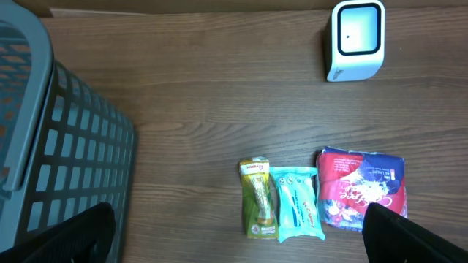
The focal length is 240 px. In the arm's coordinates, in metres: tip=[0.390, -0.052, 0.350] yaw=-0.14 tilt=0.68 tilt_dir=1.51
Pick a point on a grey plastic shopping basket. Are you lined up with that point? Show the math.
Grey plastic shopping basket: at (69, 136)
Where the gripper would land if lowered vertically: (244, 192)
Offset right in the picture ≈ -0.193 m
Offset up in the picture ≈ 0.063 m
Picture right, in the arm's axes = (cos(yaw), sin(yaw)) = (cos(-0.14), sin(-0.14)) = (0.990, -0.140)
Picture up, in the arm's axes = (-sin(yaw), cos(yaw)) = (0.140, 0.990)
Move = offset right × picture right + offset up × picture up = -0.193 × (0.990, -0.140) + 0.063 × (0.140, 0.990) = (-0.182, 0.089) m
Target = tip + move = (0.390, -0.052) + (-0.182, 0.089) = (0.208, 0.037) m
Distance to move = √((-0.182)² + 0.089²) = 0.203 m
Lined up (within 0.02 m)? 0.203 ≥ 0.02, so no
